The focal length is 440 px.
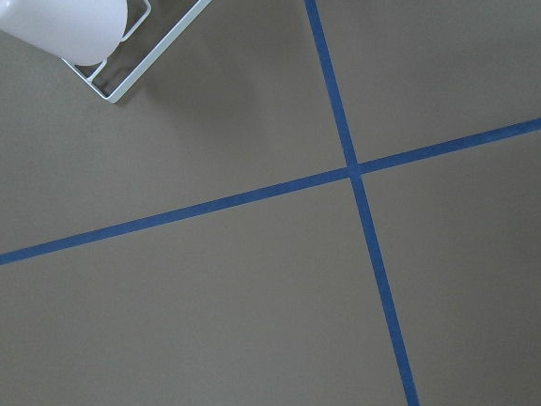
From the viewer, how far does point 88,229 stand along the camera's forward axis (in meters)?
0.423

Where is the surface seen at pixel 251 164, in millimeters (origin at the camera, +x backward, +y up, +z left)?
(-404, 35, 18)

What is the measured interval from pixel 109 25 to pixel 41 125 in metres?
0.160

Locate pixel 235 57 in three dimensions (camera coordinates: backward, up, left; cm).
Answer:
(-41.0, 13.6, 3.3)

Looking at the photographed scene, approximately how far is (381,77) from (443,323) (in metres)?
0.225

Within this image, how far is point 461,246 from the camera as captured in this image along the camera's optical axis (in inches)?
14.84

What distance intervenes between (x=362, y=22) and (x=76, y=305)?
37.7 centimetres

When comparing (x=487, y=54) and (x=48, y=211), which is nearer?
(x=487, y=54)

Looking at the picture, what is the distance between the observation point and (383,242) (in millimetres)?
386

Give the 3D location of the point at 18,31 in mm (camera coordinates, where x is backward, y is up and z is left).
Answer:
(-293, 114, 168)

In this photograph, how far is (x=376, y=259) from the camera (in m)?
0.386

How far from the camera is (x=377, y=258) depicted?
15.20 inches

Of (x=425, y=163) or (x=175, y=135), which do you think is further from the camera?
(x=175, y=135)

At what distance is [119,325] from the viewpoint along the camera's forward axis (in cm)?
41.6

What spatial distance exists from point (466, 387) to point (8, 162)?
0.476 meters

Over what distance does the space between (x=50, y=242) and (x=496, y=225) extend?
41.3cm

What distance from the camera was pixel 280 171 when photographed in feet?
1.314

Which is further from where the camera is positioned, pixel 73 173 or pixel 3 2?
pixel 73 173

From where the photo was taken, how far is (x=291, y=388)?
0.393 metres

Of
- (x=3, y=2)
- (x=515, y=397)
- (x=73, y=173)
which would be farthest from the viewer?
(x=73, y=173)

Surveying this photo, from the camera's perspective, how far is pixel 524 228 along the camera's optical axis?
1.216 feet

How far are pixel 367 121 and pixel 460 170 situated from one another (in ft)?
0.302

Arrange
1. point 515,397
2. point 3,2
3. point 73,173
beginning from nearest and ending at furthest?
point 3,2 → point 515,397 → point 73,173
